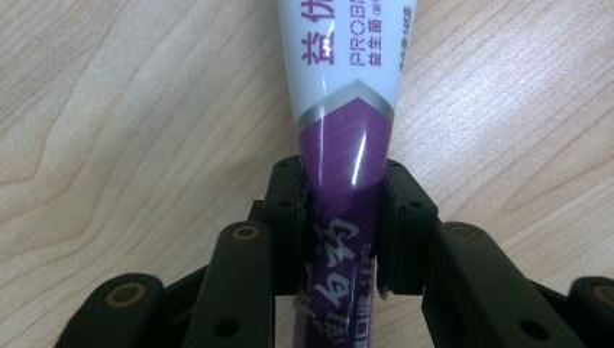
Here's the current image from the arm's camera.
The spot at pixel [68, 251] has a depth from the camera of 11.6 cm.
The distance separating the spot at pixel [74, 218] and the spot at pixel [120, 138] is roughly 3.6 cm.
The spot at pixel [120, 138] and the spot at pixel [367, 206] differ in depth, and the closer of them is the spot at pixel [367, 206].
